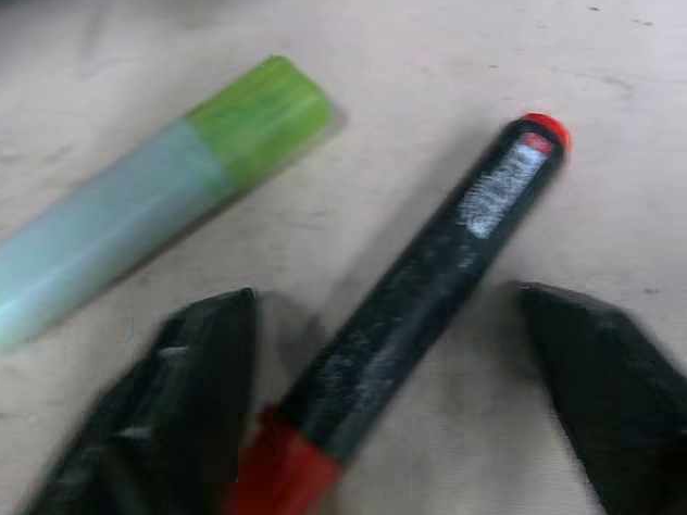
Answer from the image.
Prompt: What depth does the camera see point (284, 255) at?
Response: 0.109 m

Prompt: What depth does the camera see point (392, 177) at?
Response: 0.116 m

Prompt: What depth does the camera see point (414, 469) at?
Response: 0.087 m

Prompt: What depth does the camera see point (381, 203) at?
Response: 0.113 m

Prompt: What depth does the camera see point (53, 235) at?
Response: 0.104 m

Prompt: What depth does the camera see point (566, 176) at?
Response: 0.110 m

